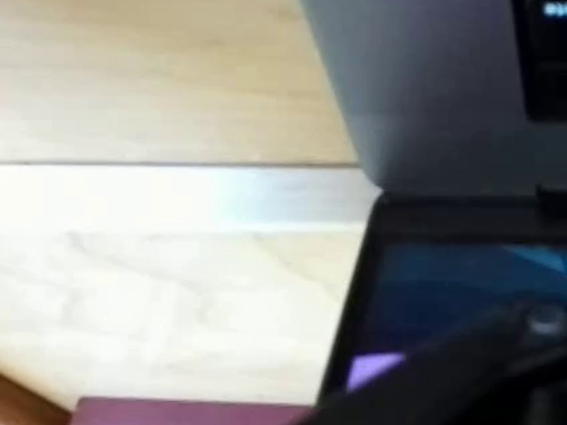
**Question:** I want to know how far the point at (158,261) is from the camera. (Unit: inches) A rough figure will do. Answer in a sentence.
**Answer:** The distance between the lens and the point at (158,261) is 10 in.

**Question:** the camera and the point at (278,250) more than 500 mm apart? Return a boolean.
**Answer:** false

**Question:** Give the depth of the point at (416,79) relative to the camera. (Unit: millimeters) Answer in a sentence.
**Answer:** Along the camera's viewing axis, the point at (416,79) is 191 mm out.

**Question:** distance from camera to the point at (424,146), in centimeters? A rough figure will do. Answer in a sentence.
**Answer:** The estimated depth of the point at (424,146) from the camera is 21 cm.

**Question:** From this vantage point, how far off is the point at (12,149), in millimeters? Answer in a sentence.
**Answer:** From where the picture was taken, the point at (12,149) is about 264 mm away.

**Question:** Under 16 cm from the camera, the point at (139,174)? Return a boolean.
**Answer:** false

